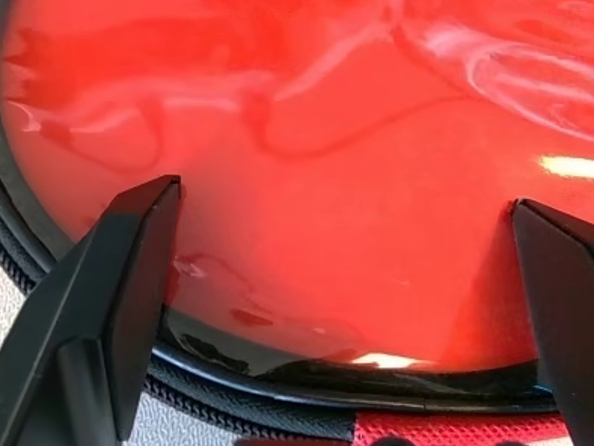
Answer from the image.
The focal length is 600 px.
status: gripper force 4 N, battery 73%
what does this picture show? it's a close-up of a glossy red, rounded item with black zipped edging, seen between two dark gripper fingers.
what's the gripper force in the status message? the gripper force is 4 N.
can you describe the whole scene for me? a shiny red rounded surface with a glossy, see-through look fills most of the view, edged in black with a zip running around it. there's a bit of red mesh at the bottom and a pale grey surface underneath. two dark gripper fingers poke in from the left and right.
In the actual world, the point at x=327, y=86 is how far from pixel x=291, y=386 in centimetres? 6.9 centimeters
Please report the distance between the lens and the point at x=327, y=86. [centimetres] 14.2 centimeters
